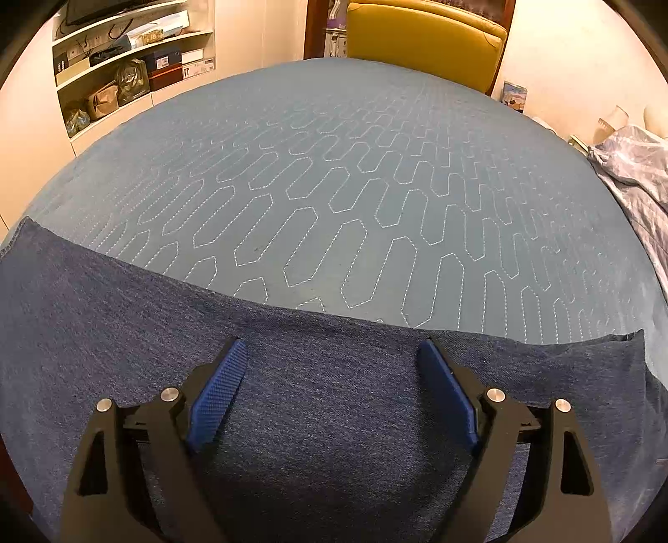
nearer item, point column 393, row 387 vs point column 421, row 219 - Point column 393, row 387.
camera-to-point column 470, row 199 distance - 0.215 m.
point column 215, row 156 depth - 0.223 m.
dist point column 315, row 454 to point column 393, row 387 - 0.046 m.
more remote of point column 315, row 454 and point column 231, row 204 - Point column 231, row 204.
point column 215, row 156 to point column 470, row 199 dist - 0.257 m.
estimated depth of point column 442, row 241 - 0.174 m.
